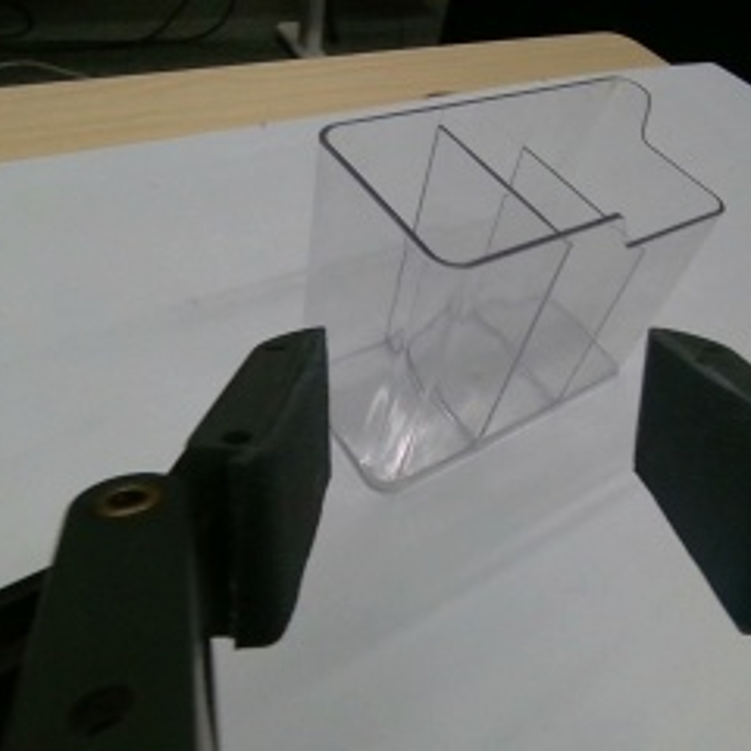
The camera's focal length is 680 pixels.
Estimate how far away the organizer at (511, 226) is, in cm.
22.4
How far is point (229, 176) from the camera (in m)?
0.320
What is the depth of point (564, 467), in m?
0.253
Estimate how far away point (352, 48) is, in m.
1.844
